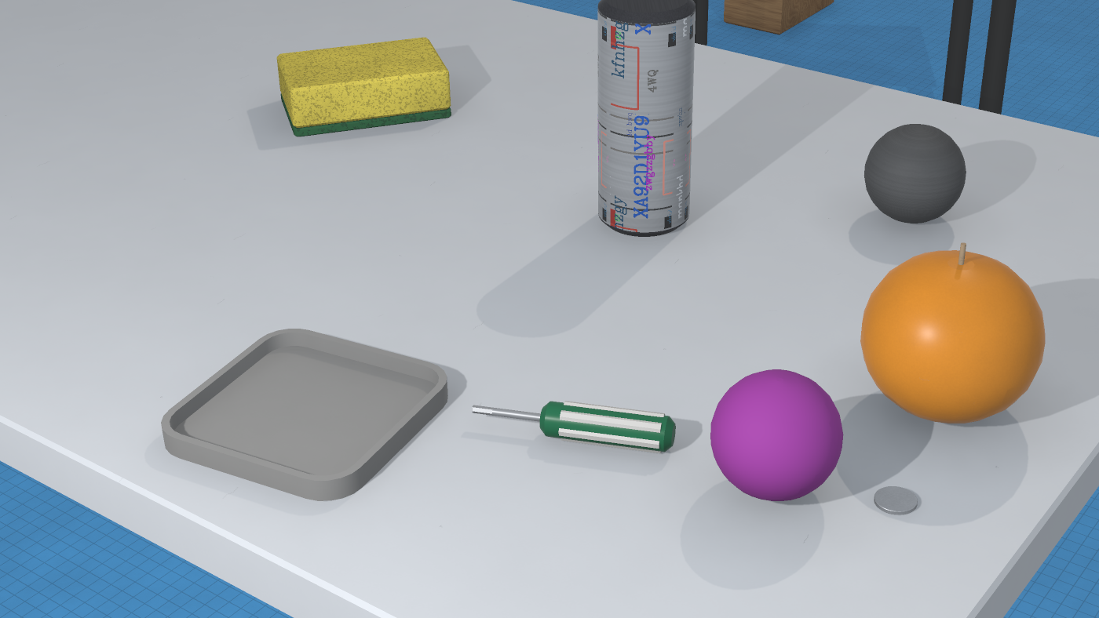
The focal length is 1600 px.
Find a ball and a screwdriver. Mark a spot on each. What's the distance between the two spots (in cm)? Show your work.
Ball: pixel (776, 435), depth: about 66.2 cm
Screwdriver: pixel (598, 425), depth: about 72.5 cm
Offset across the image: about 7.2 cm
Depth offset = 72.5 - 66.2 = 6.3 cm
Total distance = sqrt(offset across the image^2 + depth offset^2) = sqrt(7.2^2 + 6.3^2) = 9.6 cm
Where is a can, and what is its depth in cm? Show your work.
Pixel: (645, 114)
Opposite edges: (598, 118), (691, 118)
Size in pixels = 691 - 598 = 93 px
Actual size: about 5.2 cm
Distance from the camera = focal length * actual size / size in pixels = 1600 * 5.2 / 93 = 89.5 cm
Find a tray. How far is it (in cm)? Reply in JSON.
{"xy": [306, 413], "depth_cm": 75.6}
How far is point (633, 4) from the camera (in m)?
0.86
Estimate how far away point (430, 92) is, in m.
1.05
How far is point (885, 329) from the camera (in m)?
0.72
